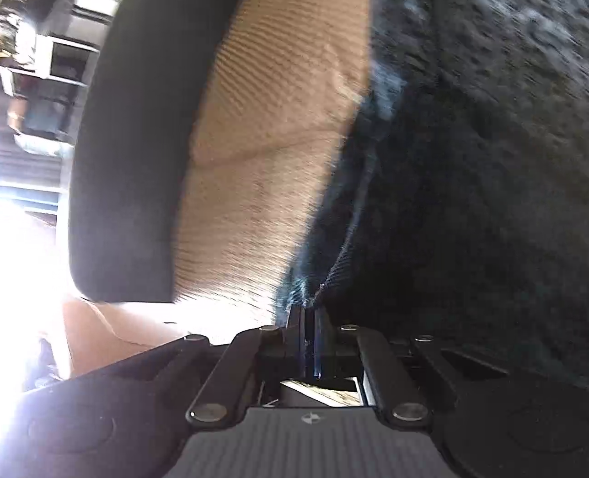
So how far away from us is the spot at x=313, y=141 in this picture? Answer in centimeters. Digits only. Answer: 33.0
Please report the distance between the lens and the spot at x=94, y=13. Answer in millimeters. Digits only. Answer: 881
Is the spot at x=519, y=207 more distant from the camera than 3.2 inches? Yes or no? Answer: yes
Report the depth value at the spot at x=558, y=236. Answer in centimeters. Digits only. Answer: 16.0
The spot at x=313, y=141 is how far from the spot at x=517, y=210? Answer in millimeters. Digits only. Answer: 210
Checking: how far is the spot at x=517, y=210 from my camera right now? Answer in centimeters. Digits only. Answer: 18.0
